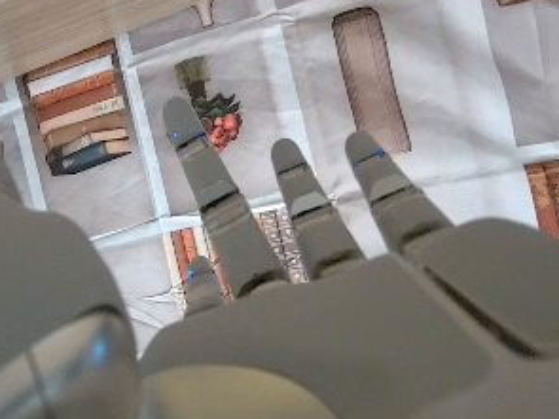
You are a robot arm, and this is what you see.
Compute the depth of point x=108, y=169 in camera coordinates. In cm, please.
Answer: ~51.7 cm
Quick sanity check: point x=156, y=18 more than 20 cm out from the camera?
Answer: yes
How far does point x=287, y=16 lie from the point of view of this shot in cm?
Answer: ~49.7 cm
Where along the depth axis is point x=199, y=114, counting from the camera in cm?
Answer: ~50.5 cm
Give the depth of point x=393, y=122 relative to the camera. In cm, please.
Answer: ~50.7 cm
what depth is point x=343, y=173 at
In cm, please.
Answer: ~51.2 cm
